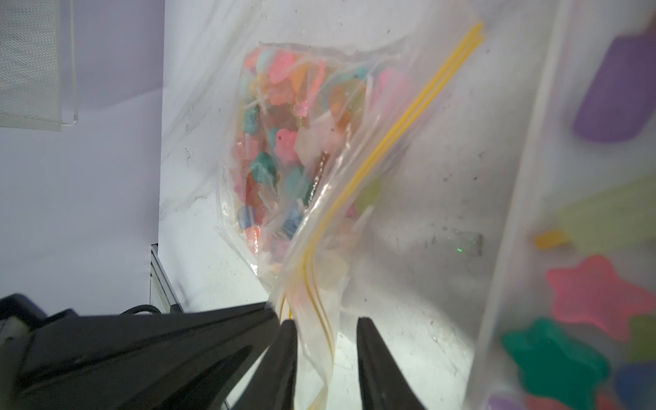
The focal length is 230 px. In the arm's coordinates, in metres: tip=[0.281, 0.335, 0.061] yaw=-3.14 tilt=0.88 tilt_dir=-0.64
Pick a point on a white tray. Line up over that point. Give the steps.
White tray: pixel (568, 167)
Going straight down, the gripper lands at: (381, 299)
Error right in the image: about 0.071 m
Error up in the image: about 0.061 m
Image right, in the arm's axes = (cos(yaw), sin(yaw)) = (cos(-3.14), sin(-3.14)) = (-1.000, -0.002)
Image up, in the arm's axes = (-sin(yaw), cos(yaw)) = (0.002, -1.000)
Move = error right * image right + error up * image up = 0.071 * (-1.000, -0.002) + 0.061 * (0.002, -1.000) = (-0.071, -0.061) m
Goal = tip + move = (0.281, 0.335) + (-0.071, -0.061) = (0.210, 0.274) m
Length of the move = sqrt((-0.071)^2 + (-0.061)^2) = 0.094 m
Lined up before moving (within 0.02 m)? 0.094 >= 0.02, so no
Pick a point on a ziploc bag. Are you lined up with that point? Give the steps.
Ziploc bag: pixel (329, 108)
Going straight down, the gripper lands at: (381, 299)
Error right in the image: about -0.024 m
Error up in the image: about 0.100 m
Image right, in the arm's axes = (cos(yaw), sin(yaw)) = (cos(-3.14), sin(-3.14)) = (-1.000, -0.002)
Image up, in the arm's axes = (-sin(yaw), cos(yaw)) = (0.002, -1.000)
Move = error right * image right + error up * image up = -0.024 * (-1.000, -0.002) + 0.100 * (0.002, -1.000) = (0.024, -0.100) m
Goal = tip + move = (0.281, 0.335) + (0.024, -0.100) = (0.305, 0.235) m
Length of the move = sqrt(0.024^2 + (-0.100)^2) = 0.103 m
Lined up (within 0.02 m)? 0.103 >= 0.02, so no
